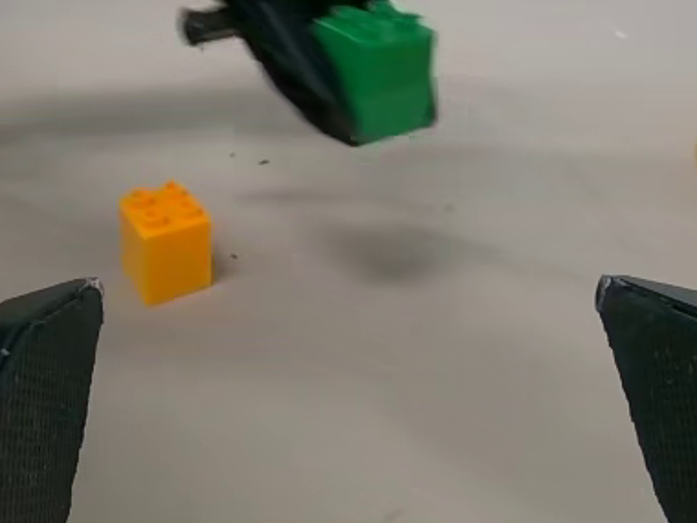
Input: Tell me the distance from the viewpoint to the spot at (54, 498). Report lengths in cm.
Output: The camera is 8 centimeters from the spot at (54, 498).
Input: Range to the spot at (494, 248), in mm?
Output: I'd estimate 363 millimeters.
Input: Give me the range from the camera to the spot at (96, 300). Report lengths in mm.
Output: Depth: 97 millimeters.
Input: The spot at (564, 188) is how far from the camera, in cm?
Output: The camera is 42 centimeters from the spot at (564, 188).
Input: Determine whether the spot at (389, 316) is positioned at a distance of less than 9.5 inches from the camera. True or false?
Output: false
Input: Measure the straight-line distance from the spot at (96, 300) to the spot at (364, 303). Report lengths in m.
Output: About 0.22 meters apart.
